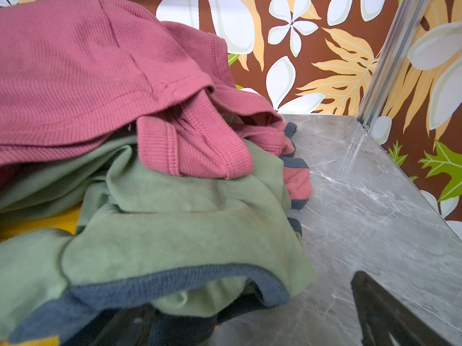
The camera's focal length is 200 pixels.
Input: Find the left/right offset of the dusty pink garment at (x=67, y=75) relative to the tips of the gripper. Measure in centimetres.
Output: Left by 10.6 centimeters.
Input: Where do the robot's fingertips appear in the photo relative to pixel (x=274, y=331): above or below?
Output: Above.
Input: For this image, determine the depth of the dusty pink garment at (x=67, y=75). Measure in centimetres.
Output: 11.2 centimeters.
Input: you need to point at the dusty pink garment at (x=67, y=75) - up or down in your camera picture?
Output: Up.
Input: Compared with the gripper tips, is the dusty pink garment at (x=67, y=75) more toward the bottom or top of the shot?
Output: Top.
